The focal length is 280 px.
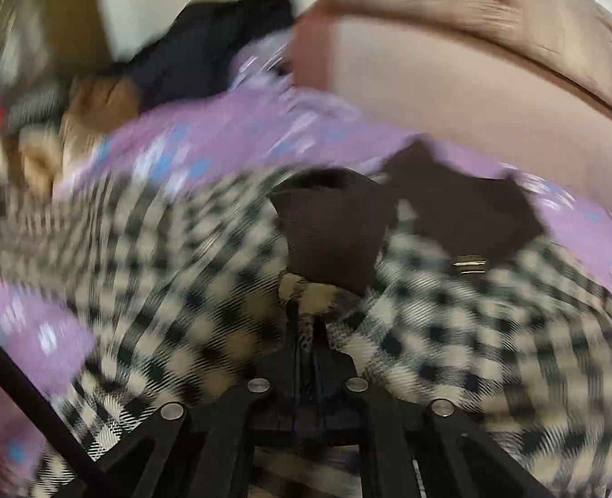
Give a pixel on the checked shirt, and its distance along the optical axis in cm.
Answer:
(197, 308), 16.5 cm

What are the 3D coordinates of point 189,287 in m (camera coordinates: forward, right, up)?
(0.173, -0.077, -0.025)

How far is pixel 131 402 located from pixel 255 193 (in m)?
0.18

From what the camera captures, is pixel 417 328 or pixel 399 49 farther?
pixel 399 49

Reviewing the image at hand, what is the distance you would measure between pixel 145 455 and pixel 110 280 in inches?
6.64

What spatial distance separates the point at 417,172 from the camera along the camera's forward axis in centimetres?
22.9

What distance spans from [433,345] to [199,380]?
0.14m

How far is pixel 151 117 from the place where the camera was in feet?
1.13

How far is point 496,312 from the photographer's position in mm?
167

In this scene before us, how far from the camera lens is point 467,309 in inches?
6.65

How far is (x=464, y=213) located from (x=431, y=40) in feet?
0.90

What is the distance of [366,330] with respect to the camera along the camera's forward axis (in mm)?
163

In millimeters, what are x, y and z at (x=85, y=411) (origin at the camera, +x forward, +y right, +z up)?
(118, -150, -109)

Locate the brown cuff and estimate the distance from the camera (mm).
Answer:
(328, 235), 148 mm

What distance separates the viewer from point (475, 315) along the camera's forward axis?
0.17 m

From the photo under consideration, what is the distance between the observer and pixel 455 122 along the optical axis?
1.087 feet

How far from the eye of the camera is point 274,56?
434 mm

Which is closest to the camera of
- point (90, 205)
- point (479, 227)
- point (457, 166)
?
point (479, 227)
